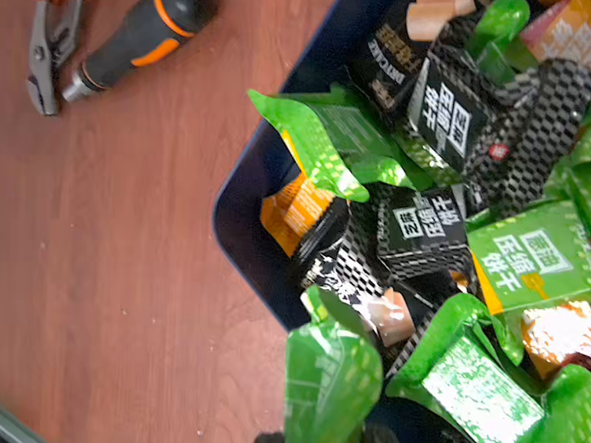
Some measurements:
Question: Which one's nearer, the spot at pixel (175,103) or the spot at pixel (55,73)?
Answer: The closer one is the spot at pixel (175,103).

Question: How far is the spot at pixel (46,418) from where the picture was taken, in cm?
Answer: 42.8cm.

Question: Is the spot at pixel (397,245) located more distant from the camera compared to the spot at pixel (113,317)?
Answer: No

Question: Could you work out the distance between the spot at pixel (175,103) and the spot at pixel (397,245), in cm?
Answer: Somewhere around 19.4cm.

